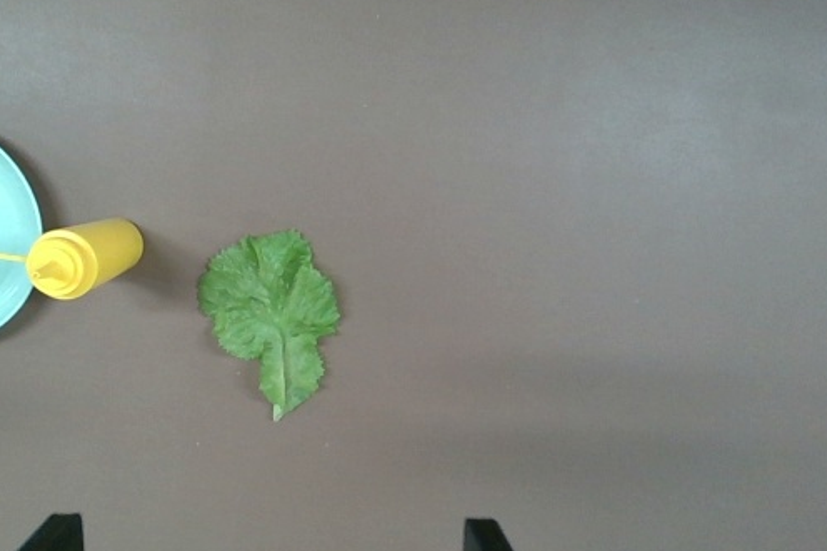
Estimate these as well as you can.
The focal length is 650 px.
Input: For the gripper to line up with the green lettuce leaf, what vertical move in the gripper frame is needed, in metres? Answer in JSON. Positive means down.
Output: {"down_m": -0.008}
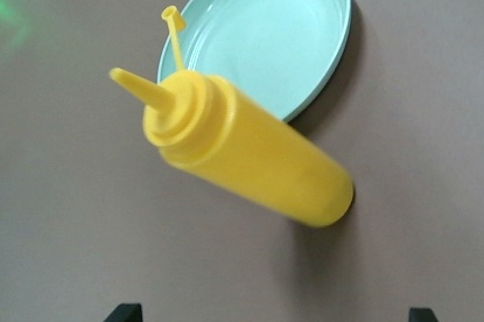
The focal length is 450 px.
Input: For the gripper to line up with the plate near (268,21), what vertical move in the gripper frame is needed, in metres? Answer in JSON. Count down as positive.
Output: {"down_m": -0.149}
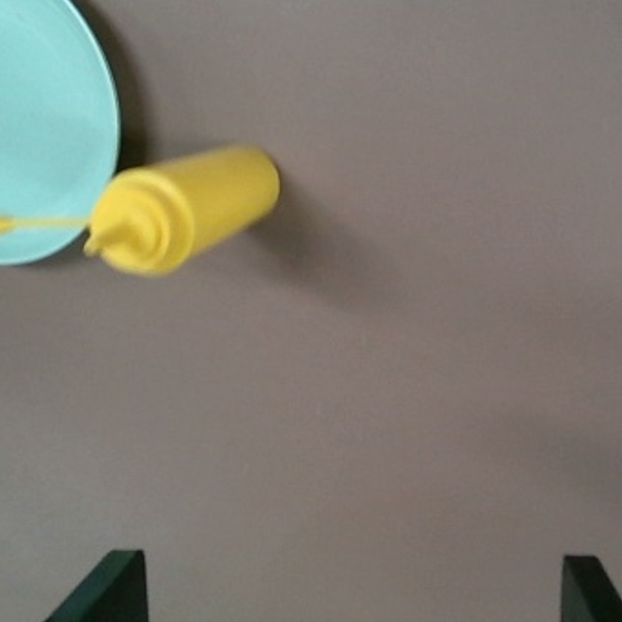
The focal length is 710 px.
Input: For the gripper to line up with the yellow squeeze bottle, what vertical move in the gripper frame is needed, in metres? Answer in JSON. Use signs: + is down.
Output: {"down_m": -0.086}
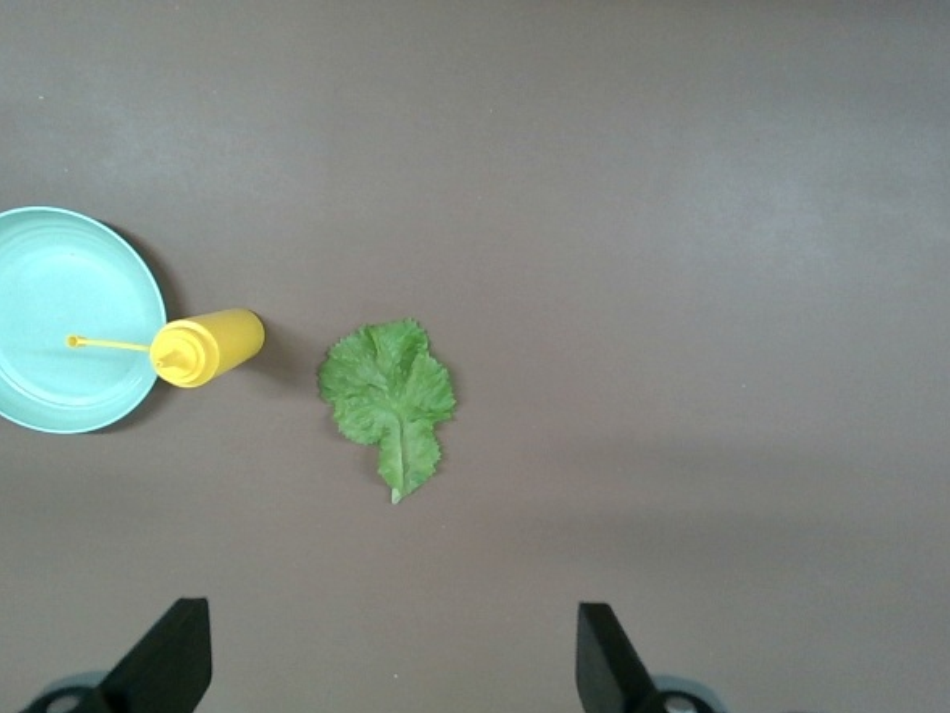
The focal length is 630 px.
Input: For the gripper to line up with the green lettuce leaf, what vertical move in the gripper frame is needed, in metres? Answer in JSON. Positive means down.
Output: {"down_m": -0.015}
